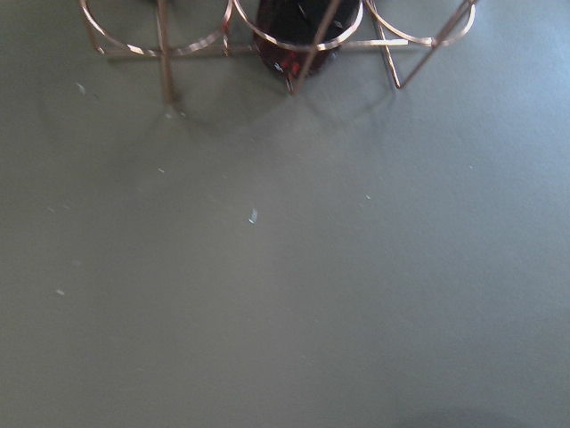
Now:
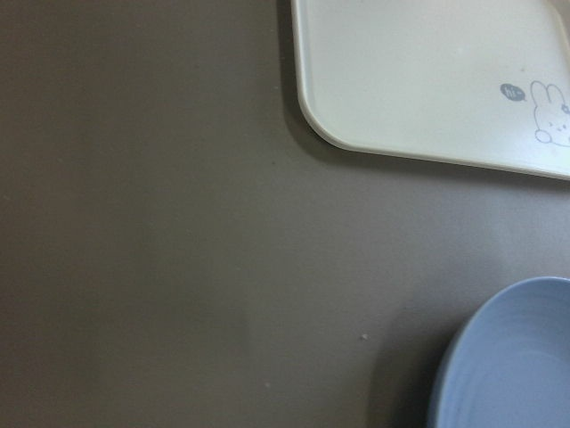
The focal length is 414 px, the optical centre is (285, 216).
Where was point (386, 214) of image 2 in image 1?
out of view
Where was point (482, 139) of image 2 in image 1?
out of view
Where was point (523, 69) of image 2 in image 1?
out of view
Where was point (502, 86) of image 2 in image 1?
out of view
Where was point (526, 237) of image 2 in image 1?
out of view
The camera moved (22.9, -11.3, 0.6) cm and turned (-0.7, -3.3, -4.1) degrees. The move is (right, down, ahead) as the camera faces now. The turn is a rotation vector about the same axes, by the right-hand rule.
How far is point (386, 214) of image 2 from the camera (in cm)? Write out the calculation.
Match in image 1: out of view, so can't triangulate
Depth by eye ≈ 30.9 cm
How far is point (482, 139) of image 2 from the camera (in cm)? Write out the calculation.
Match in image 1: out of view, so can't triangulate
Depth by eye ≈ 36.9 cm
